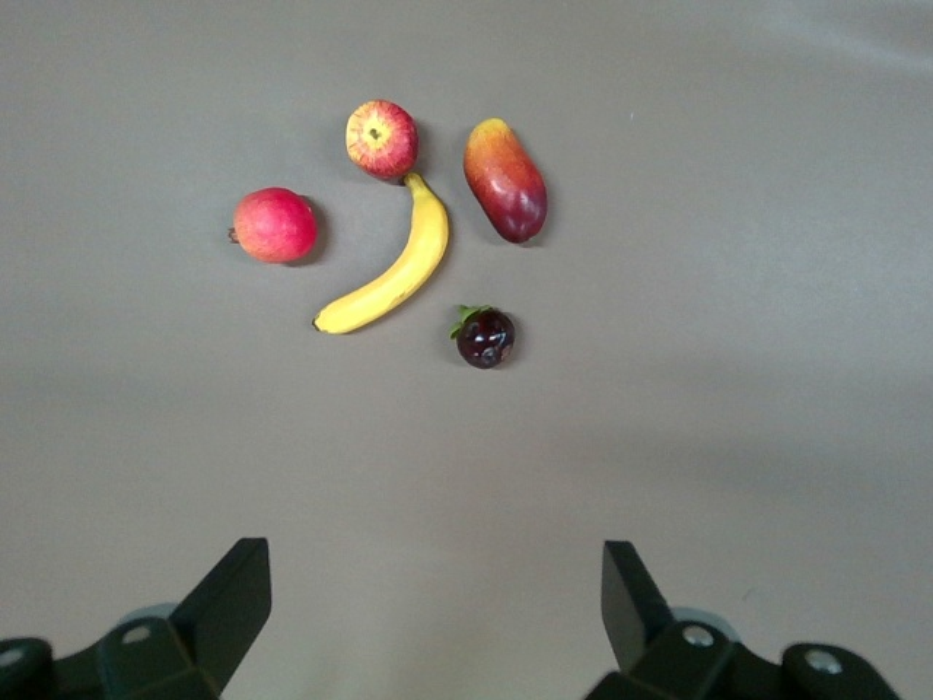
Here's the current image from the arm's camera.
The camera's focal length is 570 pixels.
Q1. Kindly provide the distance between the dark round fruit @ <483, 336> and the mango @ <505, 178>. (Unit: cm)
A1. 15.1 centimetres

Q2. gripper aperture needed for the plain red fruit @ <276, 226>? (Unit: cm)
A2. 7.9 centimetres

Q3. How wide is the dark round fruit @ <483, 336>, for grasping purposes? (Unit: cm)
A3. 6.1 centimetres

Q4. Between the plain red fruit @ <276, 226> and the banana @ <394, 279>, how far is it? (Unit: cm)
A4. 12.4 centimetres

